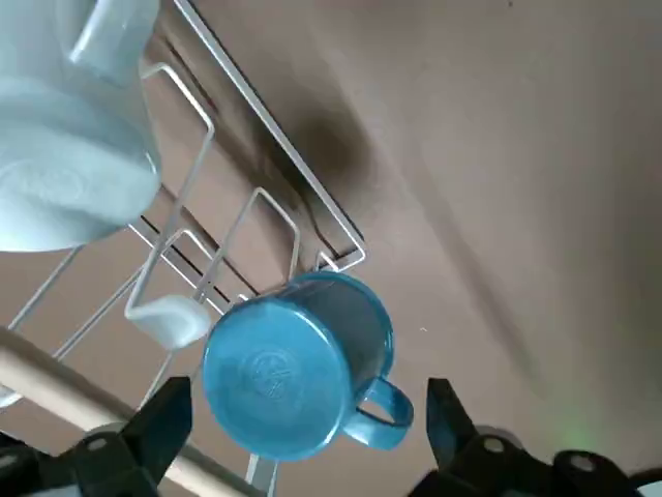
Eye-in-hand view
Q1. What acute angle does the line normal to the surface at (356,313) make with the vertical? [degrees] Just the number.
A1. 84

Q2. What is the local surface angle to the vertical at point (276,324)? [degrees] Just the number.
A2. 55

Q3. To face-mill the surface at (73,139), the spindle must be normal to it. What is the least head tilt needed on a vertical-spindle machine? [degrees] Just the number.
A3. 35

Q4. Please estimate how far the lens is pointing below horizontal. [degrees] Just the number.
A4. 55

